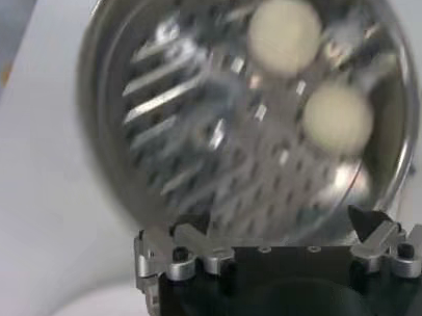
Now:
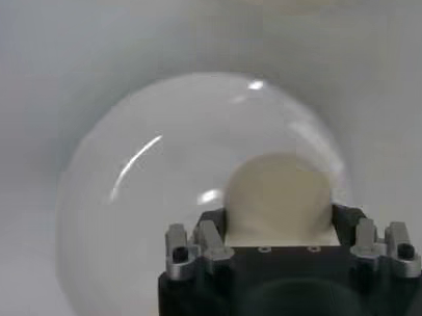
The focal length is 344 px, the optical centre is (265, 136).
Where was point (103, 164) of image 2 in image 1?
out of view
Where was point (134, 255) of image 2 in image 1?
out of view
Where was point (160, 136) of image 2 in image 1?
out of view
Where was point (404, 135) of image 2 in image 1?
out of view
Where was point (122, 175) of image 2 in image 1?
out of view
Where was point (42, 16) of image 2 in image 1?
[20, 220]
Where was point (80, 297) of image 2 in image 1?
out of view
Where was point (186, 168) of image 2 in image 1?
out of view
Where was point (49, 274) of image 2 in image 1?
out of view
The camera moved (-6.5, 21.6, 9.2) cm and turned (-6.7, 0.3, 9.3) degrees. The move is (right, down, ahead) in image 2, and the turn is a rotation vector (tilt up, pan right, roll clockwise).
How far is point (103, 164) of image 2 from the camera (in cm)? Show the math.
In image 1: out of view, so can't triangulate
Depth ≈ 32.9 cm
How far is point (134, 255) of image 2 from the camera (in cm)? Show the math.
In image 1: out of view, so can't triangulate
Depth ≈ 34.9 cm
